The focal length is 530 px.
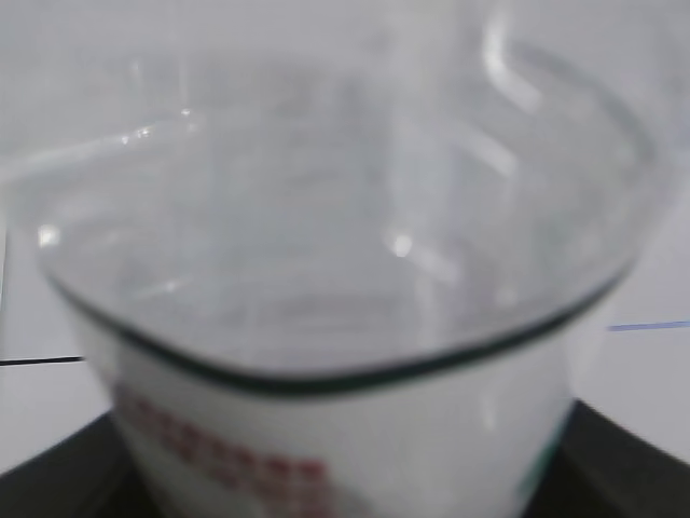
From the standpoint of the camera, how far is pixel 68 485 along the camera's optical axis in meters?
0.064

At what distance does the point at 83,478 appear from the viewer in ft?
0.216

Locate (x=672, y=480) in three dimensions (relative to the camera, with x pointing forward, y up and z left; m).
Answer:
(0.065, -0.029, -0.039)

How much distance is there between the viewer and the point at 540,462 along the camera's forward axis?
75mm

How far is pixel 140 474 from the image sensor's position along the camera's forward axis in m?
0.068

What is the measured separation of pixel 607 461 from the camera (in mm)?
70

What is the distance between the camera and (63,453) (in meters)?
0.072

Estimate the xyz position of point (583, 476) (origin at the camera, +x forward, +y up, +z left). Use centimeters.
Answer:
(6.6, -2.9, -2.9)

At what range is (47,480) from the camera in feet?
0.214

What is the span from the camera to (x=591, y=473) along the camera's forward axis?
0.219ft

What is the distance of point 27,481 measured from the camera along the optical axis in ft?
0.213

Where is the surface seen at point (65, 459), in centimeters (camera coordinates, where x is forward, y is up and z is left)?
(7.1, -2.9, 3.8)
